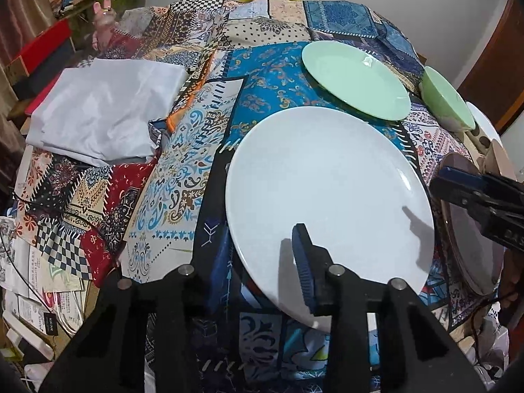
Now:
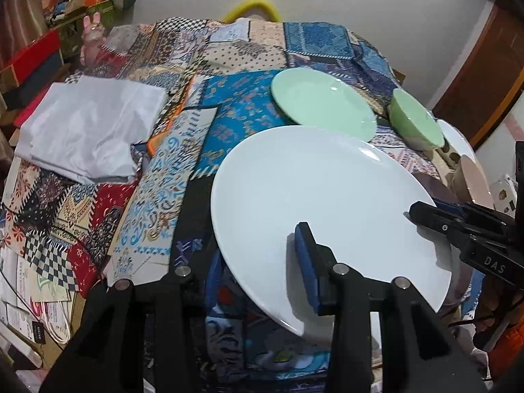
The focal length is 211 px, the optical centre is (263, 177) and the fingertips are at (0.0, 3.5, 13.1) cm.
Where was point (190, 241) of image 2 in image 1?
[219, 223]
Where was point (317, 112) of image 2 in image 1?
[351, 87]
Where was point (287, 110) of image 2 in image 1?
[321, 81]
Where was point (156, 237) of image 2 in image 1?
[178, 219]
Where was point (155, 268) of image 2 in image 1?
[176, 255]
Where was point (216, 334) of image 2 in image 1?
[251, 331]
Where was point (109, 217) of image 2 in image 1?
[125, 200]
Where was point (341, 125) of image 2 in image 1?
[376, 99]
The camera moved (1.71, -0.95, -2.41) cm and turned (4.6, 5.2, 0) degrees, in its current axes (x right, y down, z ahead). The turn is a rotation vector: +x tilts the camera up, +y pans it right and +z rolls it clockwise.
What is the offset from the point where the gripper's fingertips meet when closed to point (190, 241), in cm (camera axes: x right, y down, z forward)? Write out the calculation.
Same point in image 1: (219, 223)
Lens distortion: small
Without the rotation = (219, 223) rotated by (-4.6, -5.2, 0) degrees = (197, 242)
Shift in x = 197 − 190 = 7 px, too small to triangulate
Estimated depth ≈ 16.3 cm
Right of the camera ≈ -6.1 cm
Down from the camera ≈ 5.3 cm
From the fingertips = (right, down, depth) − fingertips = (-6.1, 5.3, 16.3) − (0.0, 3.5, 13.1) = (-6.1, 1.8, 3.2) cm
Between the fingers? no
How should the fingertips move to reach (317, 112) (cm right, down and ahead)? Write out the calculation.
Same point in image 1: (351, 87)
Lens distortion: too large to triangulate
Estimated depth ≈ 30.1 cm
Right of the camera ≈ 8.3 cm
Down from the camera ≈ -9.8 cm
From the fingertips = (right, down, depth) − fingertips = (8.3, -9.8, 30.1) − (0.0, 3.5, 13.1) = (8.3, -13.3, 17.0) cm
Between the fingers? no
